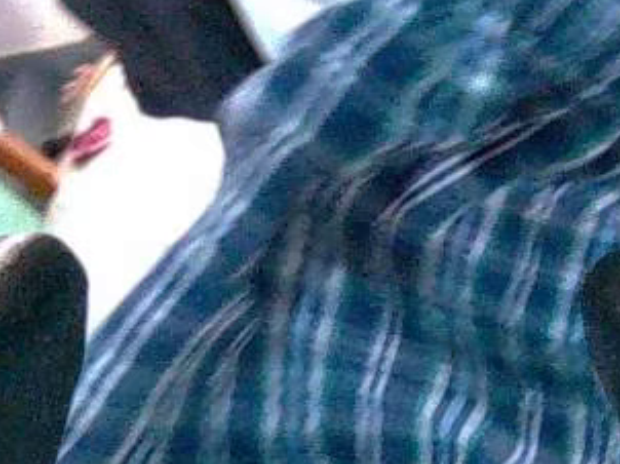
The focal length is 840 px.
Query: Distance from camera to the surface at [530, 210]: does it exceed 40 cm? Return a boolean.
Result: False
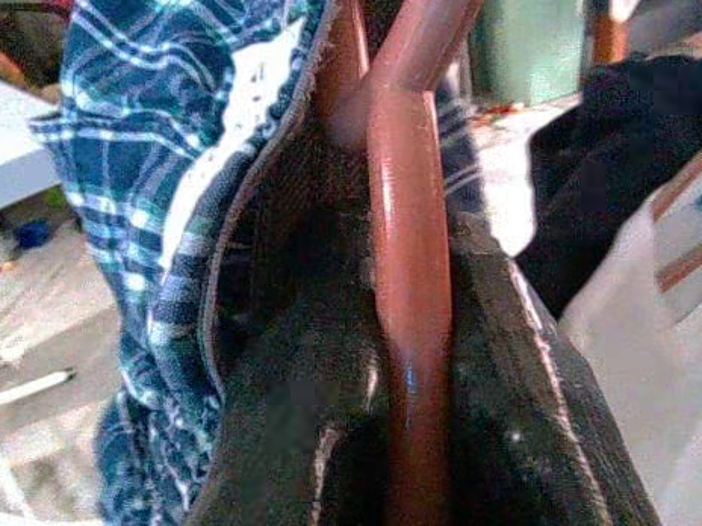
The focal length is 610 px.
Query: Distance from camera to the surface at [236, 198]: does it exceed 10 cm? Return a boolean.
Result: False
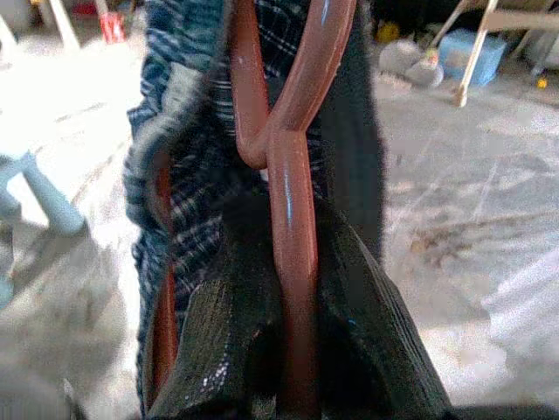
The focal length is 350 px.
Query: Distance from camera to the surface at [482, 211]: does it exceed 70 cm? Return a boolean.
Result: True
